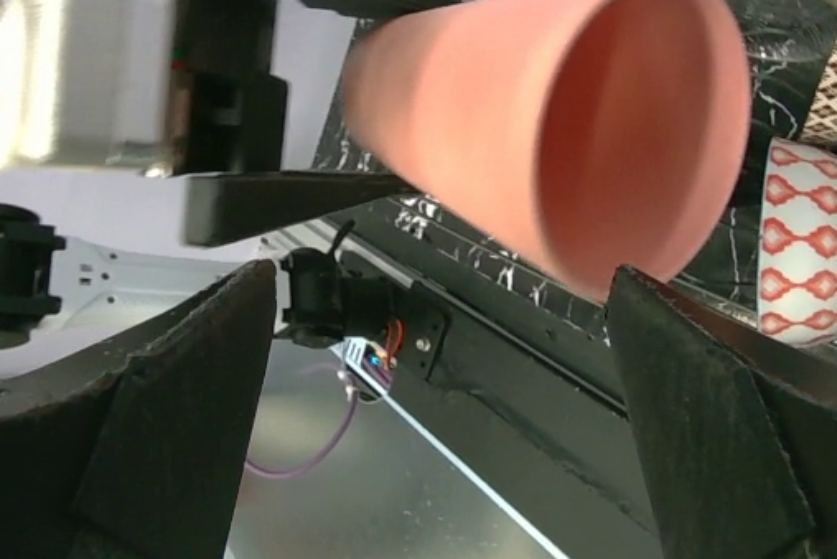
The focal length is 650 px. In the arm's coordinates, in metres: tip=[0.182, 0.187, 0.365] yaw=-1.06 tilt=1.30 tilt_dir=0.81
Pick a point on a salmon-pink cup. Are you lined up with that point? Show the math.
Salmon-pink cup: pixel (572, 116)
Spot straight below the gripper: (808, 326)
Error right in the image ≈ -0.009 m
Error up in the image ≈ 0.062 m
Image right, in the arm's axes = (cos(yaw), sin(yaw)) = (cos(-1.06), sin(-1.06)) = (0.489, -0.872)
Image up, in the arm's axes = (-sin(yaw), cos(yaw)) = (0.872, 0.489)
Move = error right × image right + error up × image up = -0.009 × (0.489, -0.872) + 0.062 × (0.872, 0.489) = (0.050, 0.038) m
Target = tip + move = (0.182, 0.187) + (0.050, 0.038) = (0.232, 0.225) m
Distance to move = √(0.050² + 0.038²) = 0.063 m
Lined up (within 0.02 m)? 0.063 ≥ 0.02, so no
